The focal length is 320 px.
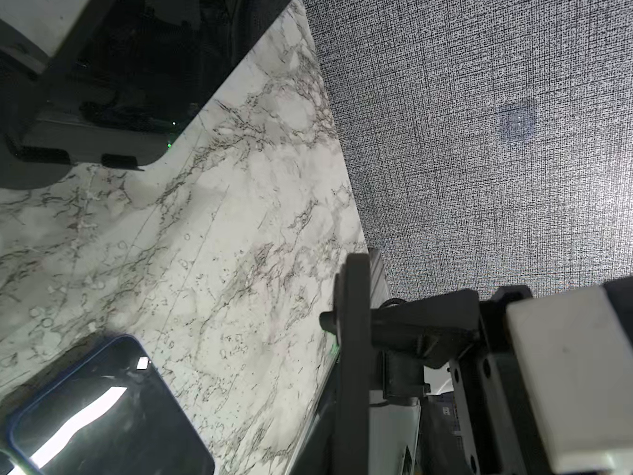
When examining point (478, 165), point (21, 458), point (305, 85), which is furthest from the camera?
point (478, 165)

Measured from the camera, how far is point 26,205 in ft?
0.714

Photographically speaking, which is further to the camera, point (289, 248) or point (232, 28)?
point (289, 248)

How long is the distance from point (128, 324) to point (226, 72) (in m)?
0.177

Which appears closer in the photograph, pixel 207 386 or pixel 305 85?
pixel 207 386

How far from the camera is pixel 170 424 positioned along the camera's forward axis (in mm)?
263

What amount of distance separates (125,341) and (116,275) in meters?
0.043

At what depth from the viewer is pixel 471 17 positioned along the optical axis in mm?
509

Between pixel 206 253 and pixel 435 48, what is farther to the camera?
pixel 435 48

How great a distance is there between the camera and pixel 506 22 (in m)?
0.490

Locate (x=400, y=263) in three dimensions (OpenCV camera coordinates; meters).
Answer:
(0.217, 0.061, 0.770)

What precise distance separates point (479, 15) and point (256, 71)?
397 millimetres

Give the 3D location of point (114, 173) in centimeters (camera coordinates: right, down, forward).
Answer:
(-13.8, -4.2, 26.0)

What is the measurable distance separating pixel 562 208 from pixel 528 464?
64.8cm

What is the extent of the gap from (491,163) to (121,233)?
60.8 centimetres

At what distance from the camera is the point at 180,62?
0.173m

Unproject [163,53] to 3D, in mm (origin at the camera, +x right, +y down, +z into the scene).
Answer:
(-67, -79, 164)

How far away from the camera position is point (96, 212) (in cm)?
24.7

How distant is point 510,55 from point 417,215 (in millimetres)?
337

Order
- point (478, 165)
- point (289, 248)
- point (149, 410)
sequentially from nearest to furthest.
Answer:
point (149, 410) → point (289, 248) → point (478, 165)

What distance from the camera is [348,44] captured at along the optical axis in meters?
0.609

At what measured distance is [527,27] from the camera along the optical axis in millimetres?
480

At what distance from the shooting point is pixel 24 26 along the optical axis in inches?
8.92
